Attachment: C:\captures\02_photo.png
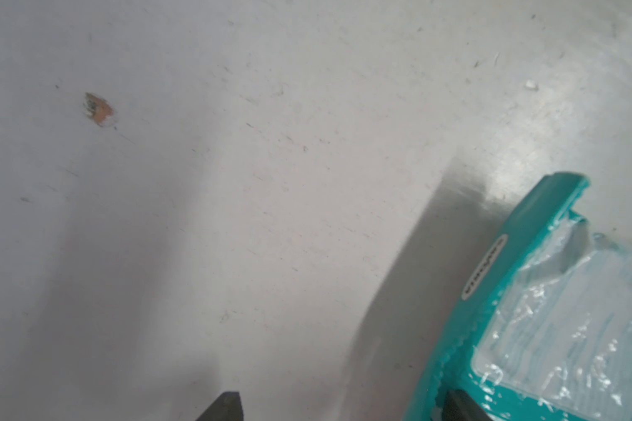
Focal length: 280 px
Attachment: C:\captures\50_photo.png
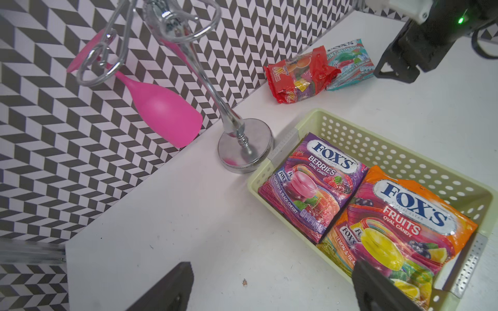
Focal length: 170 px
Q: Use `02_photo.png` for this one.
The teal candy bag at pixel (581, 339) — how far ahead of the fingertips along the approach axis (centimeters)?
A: 0.5
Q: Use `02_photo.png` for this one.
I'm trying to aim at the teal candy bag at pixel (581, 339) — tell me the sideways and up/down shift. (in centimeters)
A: 8.1 to the right, then 2.0 up
